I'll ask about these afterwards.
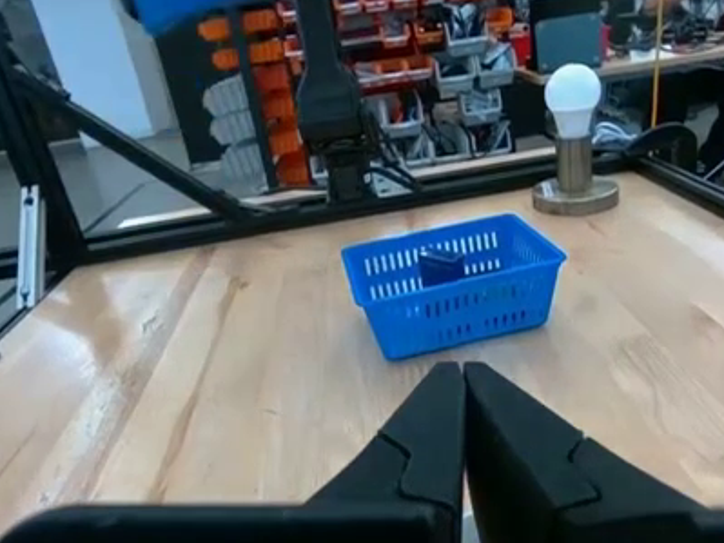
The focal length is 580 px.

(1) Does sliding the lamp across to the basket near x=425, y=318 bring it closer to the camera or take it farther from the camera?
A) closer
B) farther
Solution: A
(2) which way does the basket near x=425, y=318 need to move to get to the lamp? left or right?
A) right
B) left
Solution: A
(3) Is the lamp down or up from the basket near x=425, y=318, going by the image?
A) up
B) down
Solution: A
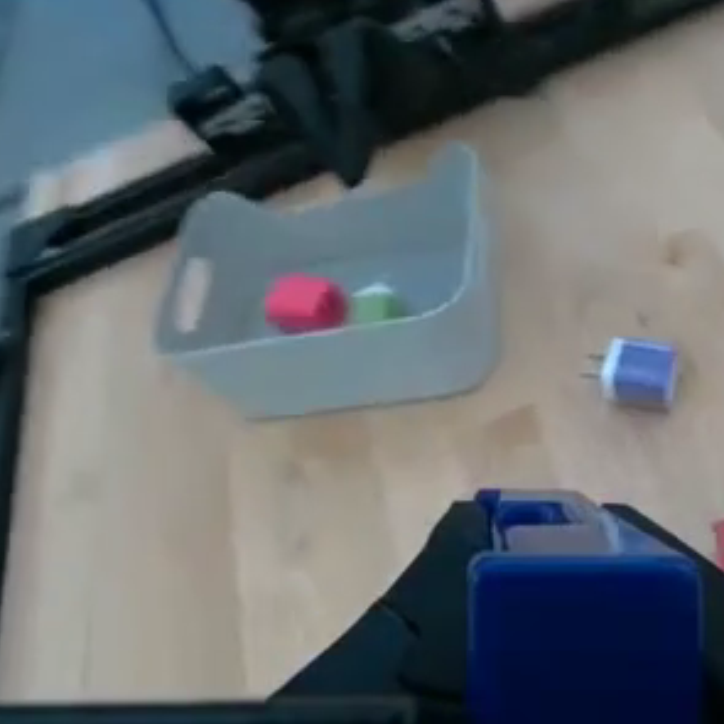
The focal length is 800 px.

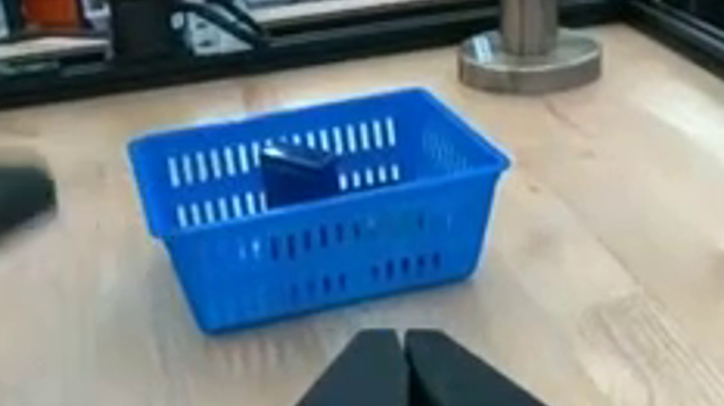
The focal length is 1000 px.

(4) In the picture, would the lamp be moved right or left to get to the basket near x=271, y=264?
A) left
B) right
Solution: A
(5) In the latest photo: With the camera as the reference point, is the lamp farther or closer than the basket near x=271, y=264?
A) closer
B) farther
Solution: B
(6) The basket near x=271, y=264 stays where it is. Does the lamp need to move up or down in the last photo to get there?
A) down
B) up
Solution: A
